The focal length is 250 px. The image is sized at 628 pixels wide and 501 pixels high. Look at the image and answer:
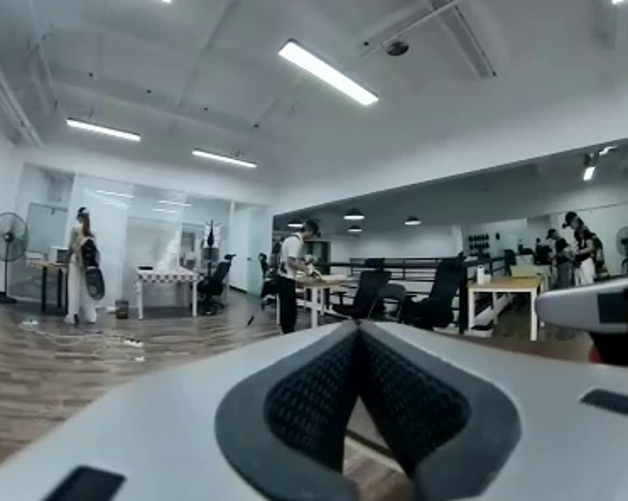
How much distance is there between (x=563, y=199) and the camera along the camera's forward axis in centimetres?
335.9

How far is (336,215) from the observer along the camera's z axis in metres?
5.70

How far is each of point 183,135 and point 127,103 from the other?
54.71 inches

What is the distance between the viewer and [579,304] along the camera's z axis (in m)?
0.12

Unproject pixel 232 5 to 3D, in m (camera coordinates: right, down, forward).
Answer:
(-0.970, -2.476, 1.889)

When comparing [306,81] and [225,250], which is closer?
[306,81]

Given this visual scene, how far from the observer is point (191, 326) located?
3696 mm

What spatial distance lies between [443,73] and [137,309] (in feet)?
19.89

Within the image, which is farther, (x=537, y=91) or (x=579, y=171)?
(x=579, y=171)

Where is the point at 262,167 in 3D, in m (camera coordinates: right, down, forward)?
(-1.233, -1.890, 5.706)

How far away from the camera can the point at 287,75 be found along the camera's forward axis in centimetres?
304.5

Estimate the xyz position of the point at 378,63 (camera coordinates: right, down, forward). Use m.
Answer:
(0.768, -2.338, 2.565)

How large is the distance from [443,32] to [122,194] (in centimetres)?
557.4

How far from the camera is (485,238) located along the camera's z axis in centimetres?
459.0

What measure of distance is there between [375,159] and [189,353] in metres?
3.61

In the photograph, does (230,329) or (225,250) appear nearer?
(230,329)

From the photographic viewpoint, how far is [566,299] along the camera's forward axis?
0.425 ft

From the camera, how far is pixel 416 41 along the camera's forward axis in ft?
6.87

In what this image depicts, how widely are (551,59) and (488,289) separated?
9.167ft

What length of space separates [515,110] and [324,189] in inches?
132.62

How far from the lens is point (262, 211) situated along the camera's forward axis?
5.80m
